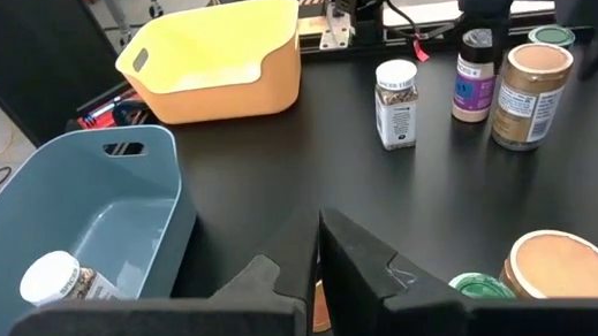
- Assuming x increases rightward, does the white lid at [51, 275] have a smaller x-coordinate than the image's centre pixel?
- Yes.
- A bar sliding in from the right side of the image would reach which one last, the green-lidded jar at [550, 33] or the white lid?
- The white lid.
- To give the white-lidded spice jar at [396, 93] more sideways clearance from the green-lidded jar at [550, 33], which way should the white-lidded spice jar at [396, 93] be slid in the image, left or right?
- Left.
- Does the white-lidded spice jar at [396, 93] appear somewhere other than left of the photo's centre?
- Yes.
